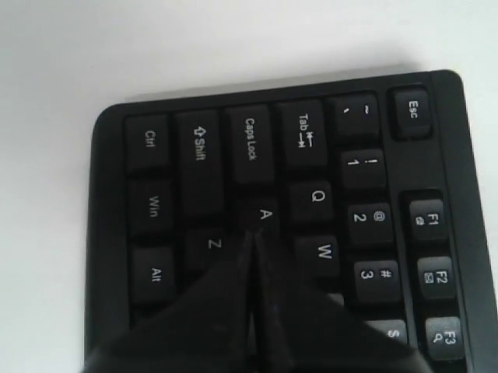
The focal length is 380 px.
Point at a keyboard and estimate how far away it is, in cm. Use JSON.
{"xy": [355, 170], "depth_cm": 13.4}
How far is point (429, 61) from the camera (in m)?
0.158
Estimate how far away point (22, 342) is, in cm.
15.2
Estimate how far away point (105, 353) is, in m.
0.054
